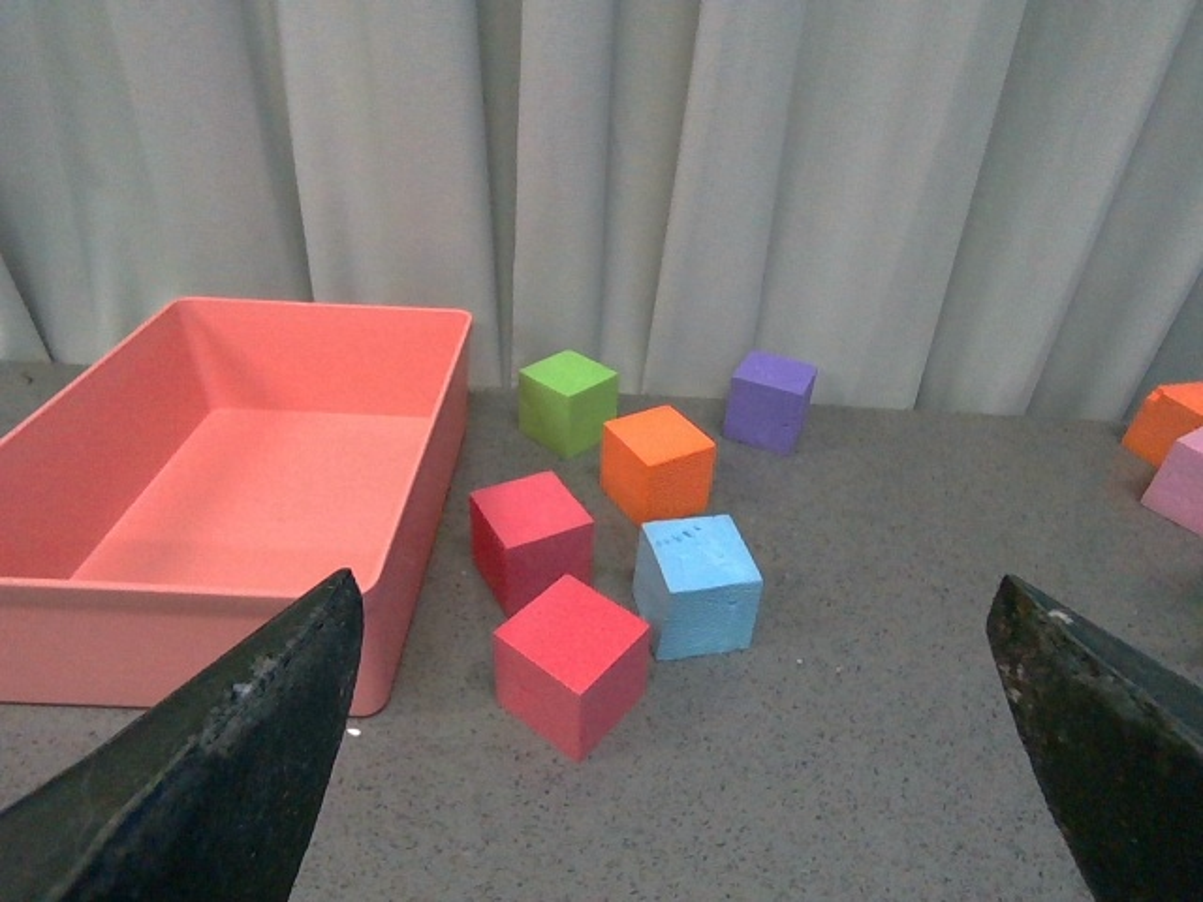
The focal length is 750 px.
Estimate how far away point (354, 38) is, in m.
0.56
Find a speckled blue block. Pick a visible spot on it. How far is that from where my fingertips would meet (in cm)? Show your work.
Where the fingertips would meet: pixel (676, 598), depth ≈ 10.2 cm
Speckled blue block: pixel (700, 583), depth ≈ 42.3 cm
Ahead = object depth − fingertip depth = 42.3 − 10.2 = 32.1 cm
Right of the fingertips ≈ 4.6 cm
Down from the fingertips ≈ 5.0 cm
Straight-line distance = √(ahead² + right² + down²) = √(32.1² + 4.6² + 5.0²) = 32.8 cm
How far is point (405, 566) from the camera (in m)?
0.42
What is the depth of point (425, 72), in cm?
57.4
